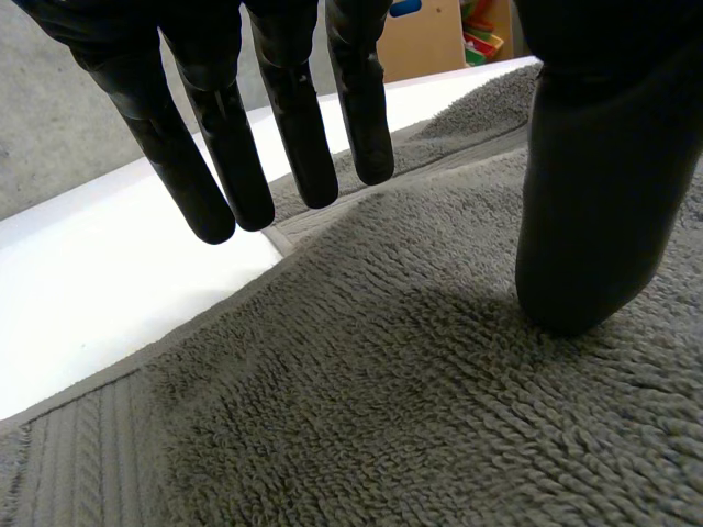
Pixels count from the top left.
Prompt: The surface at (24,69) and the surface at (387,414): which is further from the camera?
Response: The surface at (24,69).

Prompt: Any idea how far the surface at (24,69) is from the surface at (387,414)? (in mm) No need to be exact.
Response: 655 mm.

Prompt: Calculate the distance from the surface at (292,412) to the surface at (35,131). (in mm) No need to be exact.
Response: 614 mm.

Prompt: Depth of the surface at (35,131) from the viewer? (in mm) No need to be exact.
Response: 535 mm.

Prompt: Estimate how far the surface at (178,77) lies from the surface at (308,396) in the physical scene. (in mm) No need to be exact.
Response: 748 mm.

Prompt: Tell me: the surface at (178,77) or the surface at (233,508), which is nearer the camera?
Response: The surface at (233,508).

